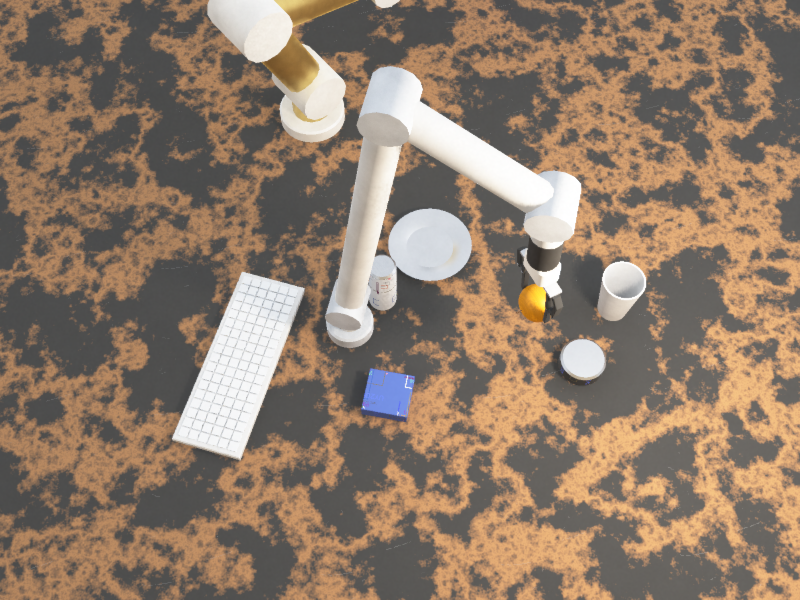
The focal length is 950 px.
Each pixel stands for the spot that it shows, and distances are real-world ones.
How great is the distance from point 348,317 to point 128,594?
599mm

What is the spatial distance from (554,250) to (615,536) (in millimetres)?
575

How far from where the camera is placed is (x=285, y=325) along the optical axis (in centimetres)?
181.4

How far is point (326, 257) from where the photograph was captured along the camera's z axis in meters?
1.898

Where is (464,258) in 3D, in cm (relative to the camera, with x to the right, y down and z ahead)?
(12.8, -8.2, 188.2)

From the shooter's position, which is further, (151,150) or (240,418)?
(151,150)

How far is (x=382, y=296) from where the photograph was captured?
5.863 ft

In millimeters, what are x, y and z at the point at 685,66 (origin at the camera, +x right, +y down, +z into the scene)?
(637, -521, 2124)

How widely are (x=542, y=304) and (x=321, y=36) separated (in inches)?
37.60

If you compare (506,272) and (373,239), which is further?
(506,272)

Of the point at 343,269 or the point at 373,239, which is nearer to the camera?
the point at 373,239

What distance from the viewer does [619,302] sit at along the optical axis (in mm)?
1746

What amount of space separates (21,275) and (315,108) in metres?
0.671

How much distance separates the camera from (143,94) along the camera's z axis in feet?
6.830

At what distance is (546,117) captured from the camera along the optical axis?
2.058 meters

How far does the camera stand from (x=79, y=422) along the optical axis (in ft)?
5.705

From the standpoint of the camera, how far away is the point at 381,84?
118.1 cm
